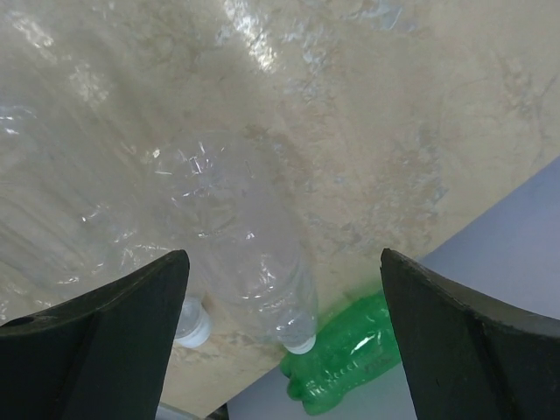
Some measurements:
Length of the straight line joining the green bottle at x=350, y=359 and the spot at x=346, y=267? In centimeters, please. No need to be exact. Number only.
8
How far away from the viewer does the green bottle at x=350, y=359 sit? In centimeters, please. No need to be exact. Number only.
29
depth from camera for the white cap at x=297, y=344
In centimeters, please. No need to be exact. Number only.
30
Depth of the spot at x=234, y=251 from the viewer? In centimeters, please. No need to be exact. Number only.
26
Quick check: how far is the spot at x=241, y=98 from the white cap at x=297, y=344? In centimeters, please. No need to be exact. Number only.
21
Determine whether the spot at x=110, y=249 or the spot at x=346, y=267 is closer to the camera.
spot at x=110, y=249
